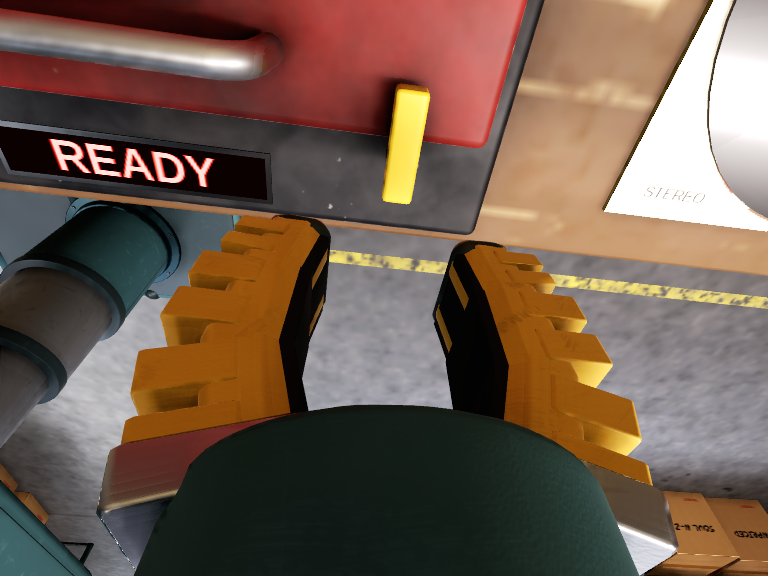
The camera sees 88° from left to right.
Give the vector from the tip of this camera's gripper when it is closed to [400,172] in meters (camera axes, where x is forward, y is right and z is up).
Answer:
(0.060, 0.007, 0.053)

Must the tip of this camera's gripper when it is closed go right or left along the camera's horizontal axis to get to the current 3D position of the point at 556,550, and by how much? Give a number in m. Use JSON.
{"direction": "right", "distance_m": 0.016}

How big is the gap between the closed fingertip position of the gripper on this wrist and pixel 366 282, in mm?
1308

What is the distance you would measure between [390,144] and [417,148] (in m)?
0.01

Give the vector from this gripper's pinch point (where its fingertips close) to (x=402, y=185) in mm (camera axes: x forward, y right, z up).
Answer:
(64, 8, 49)

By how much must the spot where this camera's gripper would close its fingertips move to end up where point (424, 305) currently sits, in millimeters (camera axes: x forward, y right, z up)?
(1372, 152, -65)

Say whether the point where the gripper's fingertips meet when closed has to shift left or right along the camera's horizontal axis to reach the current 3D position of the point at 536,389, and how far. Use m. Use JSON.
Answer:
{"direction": "right", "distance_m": 0.028}

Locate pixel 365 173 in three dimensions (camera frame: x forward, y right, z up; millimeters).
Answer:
(235, -11, 68)

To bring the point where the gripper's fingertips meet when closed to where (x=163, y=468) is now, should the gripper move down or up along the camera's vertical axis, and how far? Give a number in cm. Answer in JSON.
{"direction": "down", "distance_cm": 2.2}

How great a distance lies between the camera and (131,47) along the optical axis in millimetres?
126

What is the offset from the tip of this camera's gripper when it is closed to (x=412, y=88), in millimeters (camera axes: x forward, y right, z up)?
(42, 11, 82)

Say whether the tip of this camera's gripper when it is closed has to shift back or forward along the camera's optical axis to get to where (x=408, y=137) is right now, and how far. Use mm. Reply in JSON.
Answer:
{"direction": "forward", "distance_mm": 50}

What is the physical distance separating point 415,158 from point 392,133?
0.01 meters

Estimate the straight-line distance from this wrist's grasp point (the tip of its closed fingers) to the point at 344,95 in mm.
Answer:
101

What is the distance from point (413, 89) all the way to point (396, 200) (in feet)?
0.16

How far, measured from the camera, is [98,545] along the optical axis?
2992 millimetres

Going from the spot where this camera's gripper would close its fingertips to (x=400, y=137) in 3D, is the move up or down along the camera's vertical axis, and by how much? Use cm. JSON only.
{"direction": "up", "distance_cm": 6.6}

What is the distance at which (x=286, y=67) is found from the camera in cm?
16.5

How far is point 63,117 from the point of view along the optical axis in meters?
0.22

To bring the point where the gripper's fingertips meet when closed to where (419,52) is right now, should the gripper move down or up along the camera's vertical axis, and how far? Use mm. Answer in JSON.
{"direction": "up", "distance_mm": 97}
